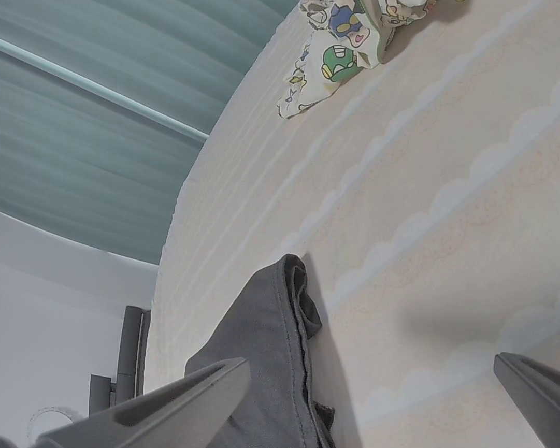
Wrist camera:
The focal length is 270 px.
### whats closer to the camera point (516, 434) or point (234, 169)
Point (516, 434) is in front.

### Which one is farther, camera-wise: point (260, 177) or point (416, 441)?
Point (260, 177) is the farther one.

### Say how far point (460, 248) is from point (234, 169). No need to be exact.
My estimate is 51 centimeters.

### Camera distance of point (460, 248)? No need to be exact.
Roughly 11 centimeters.

